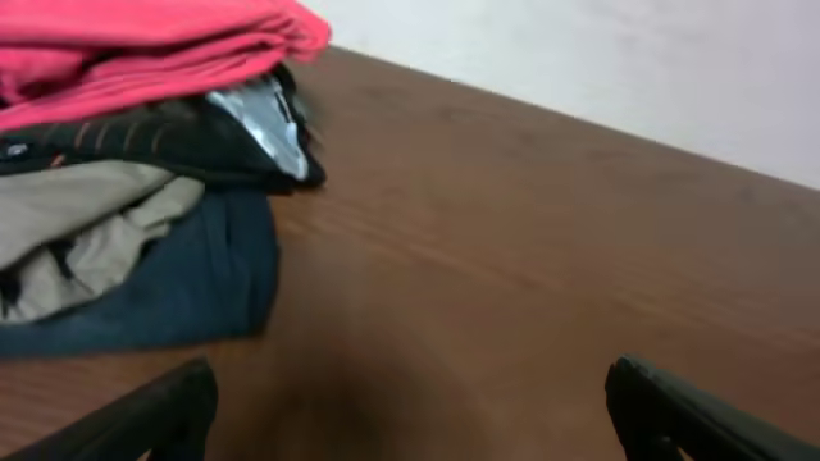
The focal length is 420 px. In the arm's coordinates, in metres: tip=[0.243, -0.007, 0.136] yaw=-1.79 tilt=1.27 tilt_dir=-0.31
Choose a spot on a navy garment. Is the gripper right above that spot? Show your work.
Navy garment: at (195, 295)
Spot straight below the gripper: below the image
Gap right in the image ≈ -0.082 m
Gap up in the image ≈ 0.085 m
Image right, in the arm's axes = (cos(yaw), sin(yaw)) = (cos(-1.79), sin(-1.79)) = (-0.217, -0.976)
Image up, in the arm's axes = (-sin(yaw), cos(yaw)) = (0.976, -0.217)
Move = gap right * image right + gap up * image up = -0.082 * (-0.217, -0.976) + 0.085 * (0.976, -0.217) = (0.101, 0.062) m
Goal = tip + move = (0.243, -0.007) + (0.101, 0.062) = (0.344, 0.055) m
Length of the move = sqrt(0.101^2 + 0.062^2) = 0.119 m
Lined up (within 0.02 m)? 0.119 >= 0.02, so no
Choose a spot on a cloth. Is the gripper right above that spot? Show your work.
Cloth: at (64, 275)
Spot straight below the gripper: below the image
Gap right in the image ≈ -0.137 m
Gap up in the image ≈ 0.078 m
Image right, in the arm's axes = (cos(yaw), sin(yaw)) = (cos(-1.79), sin(-1.79)) = (-0.217, -0.976)
Image up, in the arm's axes = (-sin(yaw), cos(yaw)) = (0.976, -0.217)
Move = gap right * image right + gap up * image up = -0.137 * (-0.217, -0.976) + 0.078 * (0.976, -0.217) = (0.106, 0.117) m
Goal = tip + move = (0.243, -0.007) + (0.106, 0.117) = (0.349, 0.110) m
Length of the move = sqrt(0.106^2 + 0.117^2) = 0.158 m
Lined up (within 0.02 m)? 0.158 >= 0.02, so no
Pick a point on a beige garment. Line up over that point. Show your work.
Beige garment: at (64, 202)
Spot straight below the gripper: below the image
Gap right in the image ≈ -0.145 m
Gap up in the image ≈ 0.102 m
Image right, in the arm's axes = (cos(yaw), sin(yaw)) = (cos(-1.79), sin(-1.79)) = (-0.217, -0.976)
Image up, in the arm's axes = (-sin(yaw), cos(yaw)) = (0.976, -0.217)
Move = gap right * image right + gap up * image up = -0.145 * (-0.217, -0.976) + 0.102 * (0.976, -0.217) = (0.131, 0.119) m
Goal = tip + move = (0.243, -0.007) + (0.131, 0.119) = (0.374, 0.112) m
Length of the move = sqrt(0.131^2 + 0.119^2) = 0.177 m
Lined up to begin with (within 0.02 m)? 0.177 >= 0.02, so no
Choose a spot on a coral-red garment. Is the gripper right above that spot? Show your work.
Coral-red garment: at (100, 56)
Spot straight below the gripper: below the image
Gap right in the image ≈ -0.165 m
Gap up in the image ≈ 0.185 m
Image right, in the arm's axes = (cos(yaw), sin(yaw)) = (cos(-1.79), sin(-1.79)) = (-0.217, -0.976)
Image up, in the arm's axes = (-sin(yaw), cos(yaw)) = (0.976, -0.217)
Move = gap right * image right + gap up * image up = -0.165 * (-0.217, -0.976) + 0.185 * (0.976, -0.217) = (0.216, 0.121) m
Goal = tip + move = (0.243, -0.007) + (0.216, 0.121) = (0.459, 0.114) m
Length of the move = sqrt(0.216^2 + 0.121^2) = 0.248 m
Lined up (within 0.02 m)? 0.248 >= 0.02, so no
